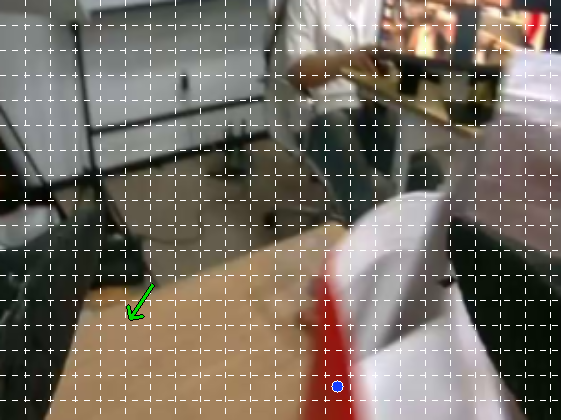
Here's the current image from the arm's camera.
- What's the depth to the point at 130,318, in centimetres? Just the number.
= 63
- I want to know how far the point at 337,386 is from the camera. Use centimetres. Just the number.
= 17
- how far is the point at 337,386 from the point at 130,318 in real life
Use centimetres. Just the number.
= 52
